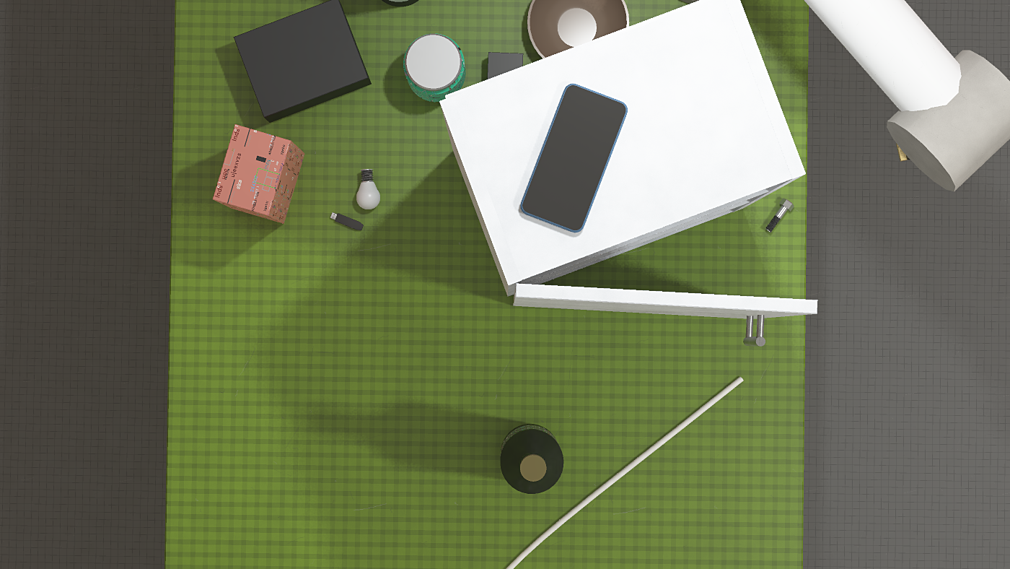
Taking 6 metres as the threshold, is the surface at (915, 481) beyond it from the camera?

No.

What's the 3D distance the surface at (356, 78) to the bottle at (531, 458)?

0.56 metres.

What is the distance between the camera and the box at (302, 60)?

2.56 metres.

the depth at the surface at (601, 219)?

2.07 metres.

Depth to the bulb at (368, 190), please.

2.59 metres.

What is the direct line distance between the box at (302, 60) and the bulb at (368, 190)?

0.18 metres.

